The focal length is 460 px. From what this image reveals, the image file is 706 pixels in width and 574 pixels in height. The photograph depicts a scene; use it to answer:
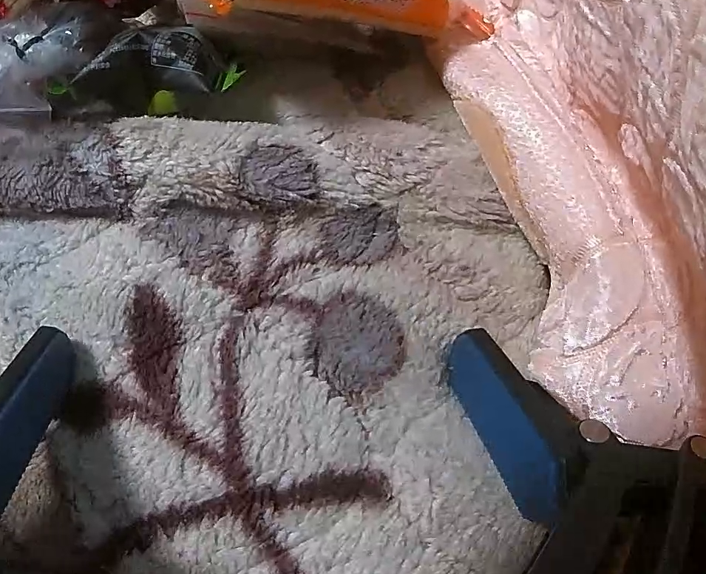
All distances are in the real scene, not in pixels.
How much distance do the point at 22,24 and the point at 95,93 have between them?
0.134 feet

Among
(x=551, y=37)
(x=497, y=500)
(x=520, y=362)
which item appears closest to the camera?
(x=497, y=500)

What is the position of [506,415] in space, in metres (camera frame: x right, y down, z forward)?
(0.032, 0.026, 0.087)

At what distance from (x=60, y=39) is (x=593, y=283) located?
0.173 metres

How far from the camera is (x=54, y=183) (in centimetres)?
11.3

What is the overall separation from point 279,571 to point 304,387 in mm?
43

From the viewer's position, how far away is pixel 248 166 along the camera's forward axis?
11.9cm

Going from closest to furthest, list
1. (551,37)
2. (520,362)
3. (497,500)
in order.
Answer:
(497,500) → (520,362) → (551,37)

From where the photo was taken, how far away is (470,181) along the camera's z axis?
0.424ft

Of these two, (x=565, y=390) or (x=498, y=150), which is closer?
(x=565, y=390)

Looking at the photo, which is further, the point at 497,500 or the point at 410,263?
the point at 410,263

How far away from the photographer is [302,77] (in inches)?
6.17

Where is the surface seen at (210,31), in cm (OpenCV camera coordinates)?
(-4.5, -8.4, 12.8)

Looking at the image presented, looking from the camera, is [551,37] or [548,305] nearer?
[548,305]

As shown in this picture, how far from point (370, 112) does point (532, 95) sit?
0.184ft

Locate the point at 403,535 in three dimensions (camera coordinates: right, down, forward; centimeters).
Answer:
(1.3, 5.4, 8.8)

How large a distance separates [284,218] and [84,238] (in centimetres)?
6.0

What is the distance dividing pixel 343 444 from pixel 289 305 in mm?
37

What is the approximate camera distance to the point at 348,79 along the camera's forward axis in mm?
159

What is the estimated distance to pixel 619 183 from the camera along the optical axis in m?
0.125

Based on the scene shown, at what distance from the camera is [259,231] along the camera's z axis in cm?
12.2

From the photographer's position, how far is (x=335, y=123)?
0.135m

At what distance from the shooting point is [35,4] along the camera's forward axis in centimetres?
10.7
